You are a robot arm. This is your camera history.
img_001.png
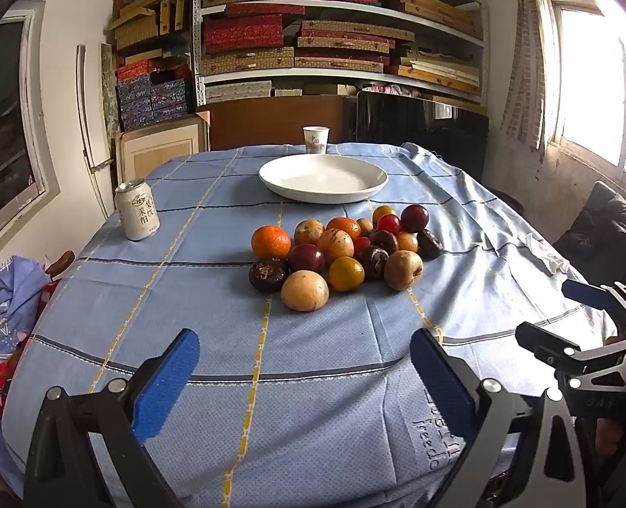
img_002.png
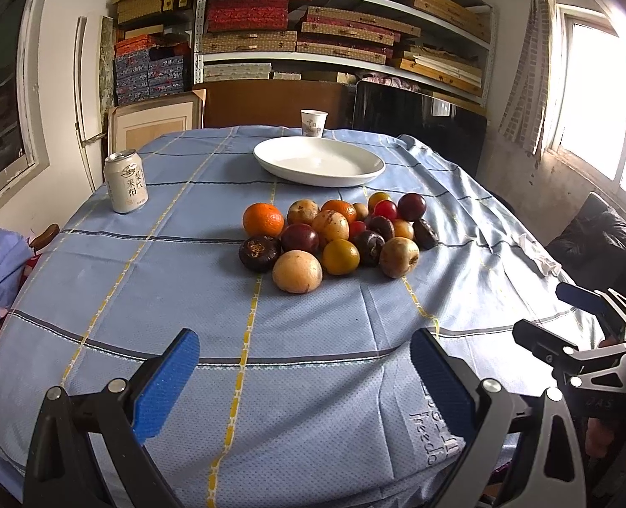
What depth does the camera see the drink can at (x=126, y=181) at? From where the picture was taken, the drink can at (x=126, y=181) is about 11.6 in away.
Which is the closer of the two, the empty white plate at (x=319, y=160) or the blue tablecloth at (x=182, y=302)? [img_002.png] Depth-wise, of the empty white plate at (x=319, y=160) and the blue tablecloth at (x=182, y=302), the nearer is the blue tablecloth.
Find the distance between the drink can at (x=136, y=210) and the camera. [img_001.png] From where the picture was taken, the drink can at (x=136, y=210) is about 12.8 in away.
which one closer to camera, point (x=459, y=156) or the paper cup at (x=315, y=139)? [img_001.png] Out of point (x=459, y=156) and the paper cup at (x=315, y=139), closest to the camera is the paper cup at (x=315, y=139).
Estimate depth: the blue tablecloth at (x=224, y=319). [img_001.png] The camera is separated from the blue tablecloth at (x=224, y=319) by 9.4 in.
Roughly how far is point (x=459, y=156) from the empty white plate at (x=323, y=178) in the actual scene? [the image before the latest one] The distance from point (x=459, y=156) to the empty white plate at (x=323, y=178) is 55.0 in.
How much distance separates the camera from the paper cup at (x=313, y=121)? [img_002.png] The paper cup at (x=313, y=121) is at a depth of 24.7 in.
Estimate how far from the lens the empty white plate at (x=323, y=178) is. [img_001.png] Judging by eye, the empty white plate at (x=323, y=178) is 21.5 in from the camera.
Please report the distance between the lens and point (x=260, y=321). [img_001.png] The distance from the camera to point (x=260, y=321) is 9.4 in.
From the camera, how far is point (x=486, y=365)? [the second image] The range from the camera to point (x=486, y=365) is 6.8 in.
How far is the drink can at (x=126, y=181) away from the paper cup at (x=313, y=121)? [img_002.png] In the real scene, the drink can at (x=126, y=181) and the paper cup at (x=313, y=121) are separated by 19.5 in, point to point.
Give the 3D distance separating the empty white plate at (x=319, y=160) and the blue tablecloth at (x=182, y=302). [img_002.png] In the real scene, the empty white plate at (x=319, y=160) and the blue tablecloth at (x=182, y=302) are separated by 16.6 in, point to point.
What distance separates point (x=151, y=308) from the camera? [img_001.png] The distance from the camera to point (x=151, y=308) is 9.6 in.
